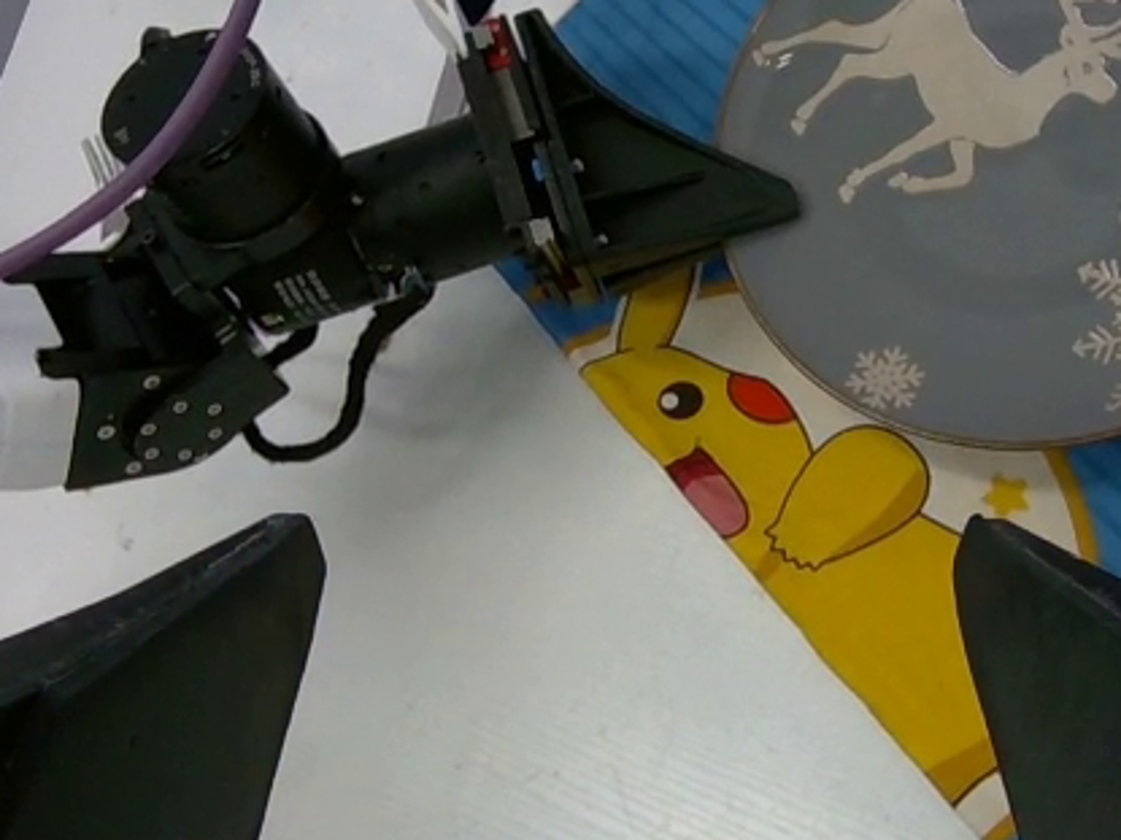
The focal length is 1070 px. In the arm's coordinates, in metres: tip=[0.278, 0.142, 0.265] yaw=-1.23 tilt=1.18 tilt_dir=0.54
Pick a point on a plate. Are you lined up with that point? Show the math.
Plate: at (1073, 147)
Going straight down, the gripper lands at: (959, 627)
Offset right in the image ≈ 0.058 m
Offset up in the image ≈ 0.158 m
Image right, in the arm's axes = (cos(yaw), sin(yaw)) = (cos(-1.23), sin(-1.23)) = (0.334, -0.942)
Image up, in the arm's axes = (-sin(yaw), cos(yaw)) = (0.942, 0.334)
Move = offset right × image right + offset up × image up = 0.058 × (0.334, -0.942) + 0.158 × (0.942, 0.334) = (0.168, -0.002) m
Target = tip + move = (0.278, 0.142) + (0.168, -0.002) = (0.446, 0.140) m
Distance to move = √(0.168² + (-0.002)²) = 0.168 m
Lined up (within 0.02 m)? 0.168 ≥ 0.02, so no
